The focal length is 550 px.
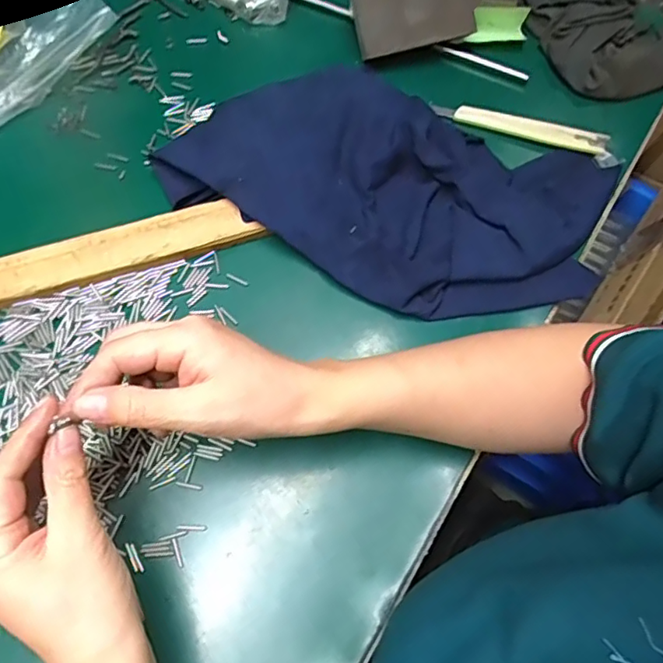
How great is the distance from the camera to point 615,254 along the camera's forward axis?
722 mm

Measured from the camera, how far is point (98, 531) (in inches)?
10.38

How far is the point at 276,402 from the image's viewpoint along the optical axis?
0.288 metres

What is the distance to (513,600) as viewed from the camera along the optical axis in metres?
0.227

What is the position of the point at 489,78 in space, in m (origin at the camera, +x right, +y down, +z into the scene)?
(0.140, -0.224, 0.491)

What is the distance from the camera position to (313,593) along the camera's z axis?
1.086ft

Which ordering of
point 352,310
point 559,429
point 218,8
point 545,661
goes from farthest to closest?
point 218,8, point 352,310, point 559,429, point 545,661

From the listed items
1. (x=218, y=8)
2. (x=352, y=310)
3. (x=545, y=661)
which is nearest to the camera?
(x=545, y=661)

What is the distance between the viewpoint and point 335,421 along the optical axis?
0.305 metres

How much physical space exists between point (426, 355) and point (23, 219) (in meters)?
0.326

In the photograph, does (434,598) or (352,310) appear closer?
(434,598)

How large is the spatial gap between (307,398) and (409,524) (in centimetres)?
11.6

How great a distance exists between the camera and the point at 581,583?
0.209 metres

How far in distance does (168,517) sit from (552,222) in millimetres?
340

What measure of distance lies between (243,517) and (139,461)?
0.246ft

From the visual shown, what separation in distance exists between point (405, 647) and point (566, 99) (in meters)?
0.451

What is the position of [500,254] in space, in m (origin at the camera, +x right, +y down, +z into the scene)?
(0.123, -0.056, 0.402)

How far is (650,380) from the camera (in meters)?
0.269

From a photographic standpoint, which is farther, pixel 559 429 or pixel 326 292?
pixel 326 292

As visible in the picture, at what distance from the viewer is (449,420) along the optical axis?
0.319 metres

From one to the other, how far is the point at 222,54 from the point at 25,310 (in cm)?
27.9

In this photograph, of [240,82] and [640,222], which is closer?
[240,82]

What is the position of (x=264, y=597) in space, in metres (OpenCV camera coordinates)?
(-0.039, 0.157, 0.329)
